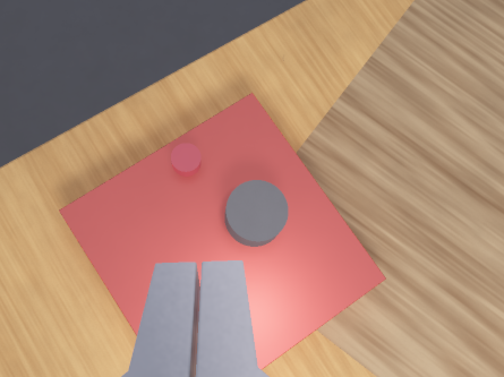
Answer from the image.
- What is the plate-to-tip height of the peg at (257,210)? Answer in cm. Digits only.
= 2.5
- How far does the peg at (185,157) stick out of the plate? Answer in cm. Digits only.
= 1.2
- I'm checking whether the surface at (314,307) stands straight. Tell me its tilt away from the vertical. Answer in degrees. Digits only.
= 90
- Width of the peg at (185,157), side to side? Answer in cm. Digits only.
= 2.0
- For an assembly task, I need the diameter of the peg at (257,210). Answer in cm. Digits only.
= 4.0
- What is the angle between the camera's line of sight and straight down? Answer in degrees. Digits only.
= 14
